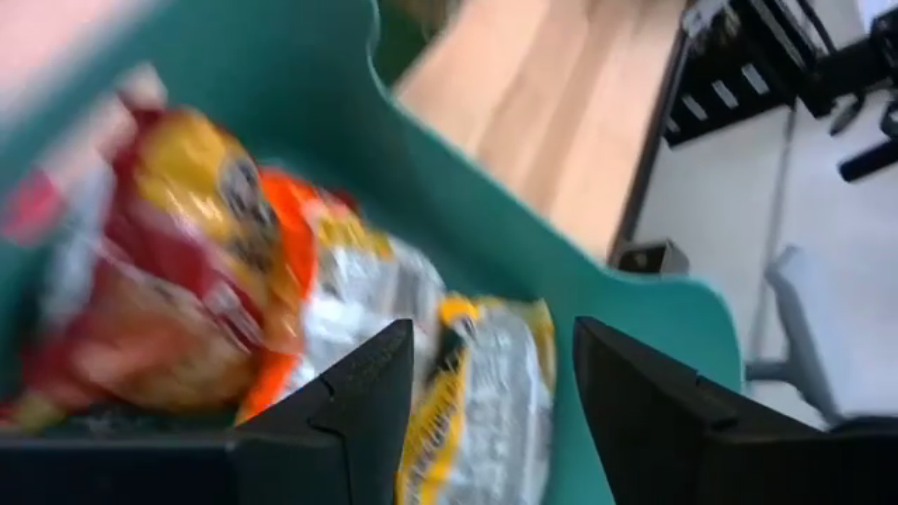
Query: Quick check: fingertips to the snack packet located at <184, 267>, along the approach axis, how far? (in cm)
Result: 2.9 cm
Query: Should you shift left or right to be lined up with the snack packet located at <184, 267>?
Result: Left
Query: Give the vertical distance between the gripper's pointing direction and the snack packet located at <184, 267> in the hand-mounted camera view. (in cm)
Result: Up 0.6 cm
